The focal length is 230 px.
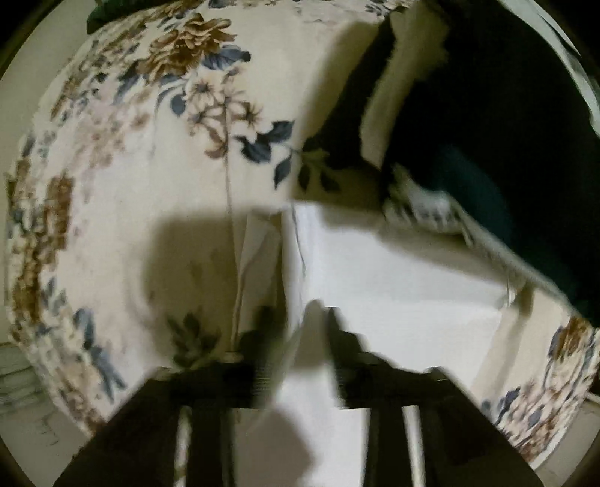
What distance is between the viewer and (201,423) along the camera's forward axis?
0.04 m

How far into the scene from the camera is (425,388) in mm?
54

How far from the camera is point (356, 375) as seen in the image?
0.230ft

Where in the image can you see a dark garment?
(488, 131)

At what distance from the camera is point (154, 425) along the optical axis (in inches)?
1.59

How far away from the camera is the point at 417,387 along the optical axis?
0.06 m

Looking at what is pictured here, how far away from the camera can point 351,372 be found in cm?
7.1

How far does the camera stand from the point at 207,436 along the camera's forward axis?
41mm
